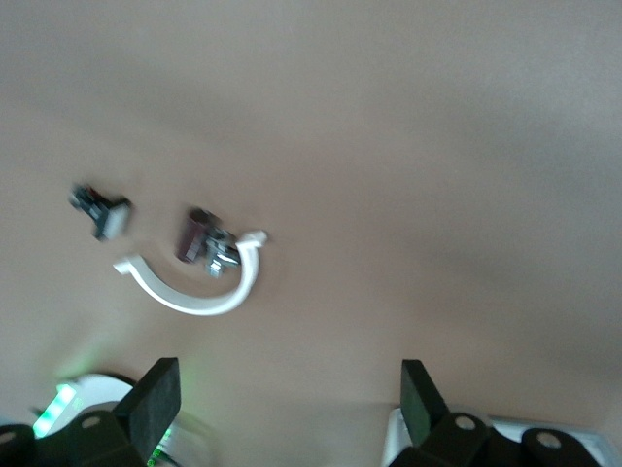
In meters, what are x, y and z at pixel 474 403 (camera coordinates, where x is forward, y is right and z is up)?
(0.523, 0.225, -0.232)

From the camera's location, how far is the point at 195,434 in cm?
65.0

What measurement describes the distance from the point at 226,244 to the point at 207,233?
25 mm

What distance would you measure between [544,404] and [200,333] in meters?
0.482

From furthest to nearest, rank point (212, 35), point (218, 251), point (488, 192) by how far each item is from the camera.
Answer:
point (218, 251) > point (488, 192) > point (212, 35)

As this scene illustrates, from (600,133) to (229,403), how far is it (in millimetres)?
590

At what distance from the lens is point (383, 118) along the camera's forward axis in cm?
35.8

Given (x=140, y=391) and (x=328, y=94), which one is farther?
(x=328, y=94)

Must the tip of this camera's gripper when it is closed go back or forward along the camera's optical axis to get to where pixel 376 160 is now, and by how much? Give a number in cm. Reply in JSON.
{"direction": "forward", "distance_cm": 21.4}

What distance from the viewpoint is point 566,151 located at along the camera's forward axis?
348mm

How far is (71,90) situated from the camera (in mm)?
386

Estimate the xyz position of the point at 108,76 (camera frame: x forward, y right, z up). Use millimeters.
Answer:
(374, -206, 162)

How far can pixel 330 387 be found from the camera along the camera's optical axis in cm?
54.7

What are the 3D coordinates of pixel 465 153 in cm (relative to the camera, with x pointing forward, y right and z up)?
(36.2, 14.6, 8.1)

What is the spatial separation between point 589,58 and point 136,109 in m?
0.420

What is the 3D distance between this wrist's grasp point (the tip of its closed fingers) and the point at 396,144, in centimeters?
27.0

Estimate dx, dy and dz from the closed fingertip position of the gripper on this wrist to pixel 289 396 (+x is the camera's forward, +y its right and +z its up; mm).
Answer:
(404, -27, -178)

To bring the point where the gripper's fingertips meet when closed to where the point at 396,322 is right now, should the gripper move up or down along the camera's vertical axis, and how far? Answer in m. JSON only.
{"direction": "down", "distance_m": 0.044}

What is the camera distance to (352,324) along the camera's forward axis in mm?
484

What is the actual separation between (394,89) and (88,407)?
1.987 ft

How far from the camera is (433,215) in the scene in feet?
1.305

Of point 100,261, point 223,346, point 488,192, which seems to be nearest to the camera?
point 488,192

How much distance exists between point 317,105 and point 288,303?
0.803 feet

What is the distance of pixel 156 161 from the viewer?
1.349ft

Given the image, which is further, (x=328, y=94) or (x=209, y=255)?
(x=209, y=255)

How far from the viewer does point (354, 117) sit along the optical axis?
1.184 feet

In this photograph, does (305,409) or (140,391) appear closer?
(140,391)
